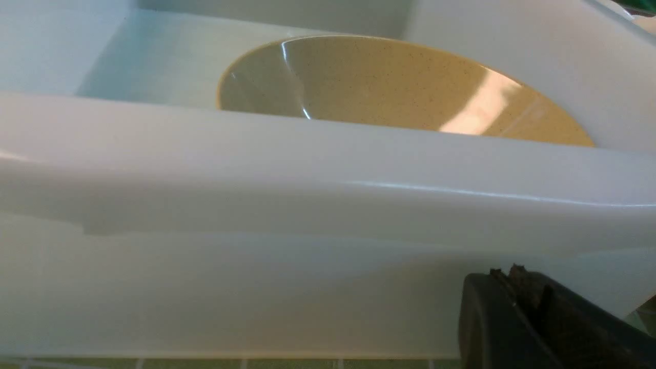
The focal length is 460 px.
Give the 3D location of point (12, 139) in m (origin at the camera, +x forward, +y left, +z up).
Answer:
(0.098, 0.067, 0.011)

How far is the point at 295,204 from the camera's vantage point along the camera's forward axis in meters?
0.114

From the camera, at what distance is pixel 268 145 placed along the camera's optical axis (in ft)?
0.368

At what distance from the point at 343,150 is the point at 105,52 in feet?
1.405

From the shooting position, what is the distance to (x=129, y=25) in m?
0.516

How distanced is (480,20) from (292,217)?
0.362 m

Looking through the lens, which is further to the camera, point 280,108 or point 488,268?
point 280,108

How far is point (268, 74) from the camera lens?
311mm

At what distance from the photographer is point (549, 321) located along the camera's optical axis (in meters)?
0.091

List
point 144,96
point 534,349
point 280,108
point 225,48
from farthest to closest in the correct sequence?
point 225,48
point 144,96
point 280,108
point 534,349

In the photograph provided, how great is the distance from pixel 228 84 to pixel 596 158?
0.198m

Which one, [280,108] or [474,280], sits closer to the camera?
[474,280]

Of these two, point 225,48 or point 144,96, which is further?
point 225,48

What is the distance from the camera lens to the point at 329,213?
11.8cm

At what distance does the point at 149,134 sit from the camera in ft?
0.349

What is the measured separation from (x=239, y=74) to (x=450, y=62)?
0.162 metres

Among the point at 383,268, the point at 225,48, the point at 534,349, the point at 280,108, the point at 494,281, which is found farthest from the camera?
the point at 225,48

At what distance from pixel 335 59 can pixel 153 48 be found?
24.0 centimetres

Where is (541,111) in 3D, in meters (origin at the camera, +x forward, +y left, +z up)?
(0.293, -0.133, 0.050)

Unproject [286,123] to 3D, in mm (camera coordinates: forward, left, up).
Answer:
(119, 11, 17)

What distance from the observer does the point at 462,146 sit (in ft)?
0.431

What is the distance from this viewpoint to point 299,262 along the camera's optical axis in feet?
0.456
